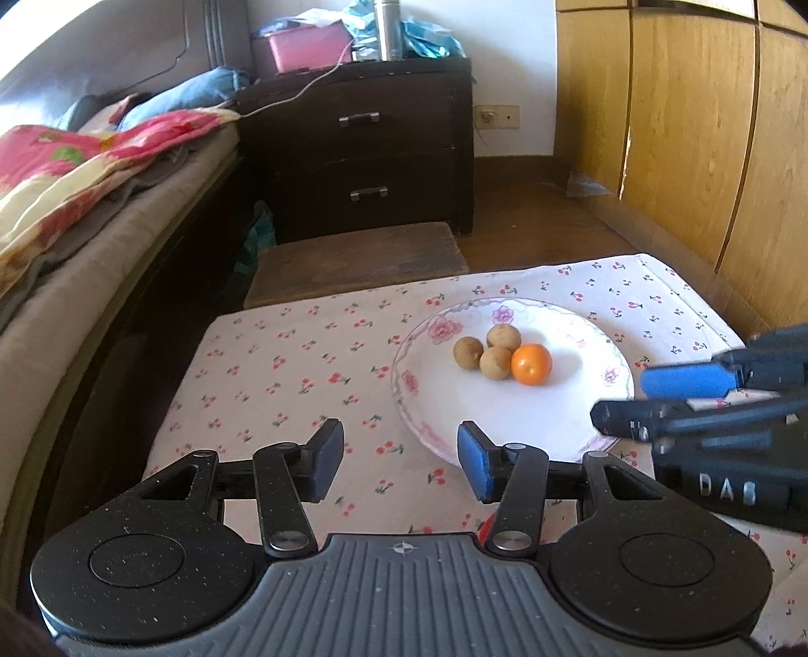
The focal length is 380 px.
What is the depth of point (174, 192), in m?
0.43
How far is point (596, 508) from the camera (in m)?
0.07
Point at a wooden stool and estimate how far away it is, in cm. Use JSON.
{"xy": [341, 263], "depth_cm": 47.7}
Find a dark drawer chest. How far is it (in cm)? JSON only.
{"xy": [374, 147], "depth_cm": 82.2}
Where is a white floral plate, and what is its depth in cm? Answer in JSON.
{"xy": [436, 395], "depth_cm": 28.9}
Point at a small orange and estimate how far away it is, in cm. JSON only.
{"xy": [531, 363], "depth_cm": 27.6}
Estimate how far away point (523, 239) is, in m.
1.01
